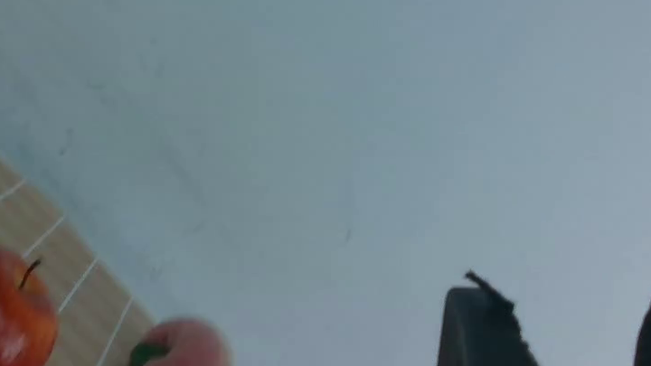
How much farther away does the point at [198, 136] sit than the point at [470, 327]? about 0.662 meters
How much farther away does the point at [633, 81] sit than the point at [175, 324]? about 0.100 meters
How much farther away does the point at [323, 351] sit than the point at [626, 27]? about 0.110 meters
the depth at the point at [179, 207]? about 0.780 meters
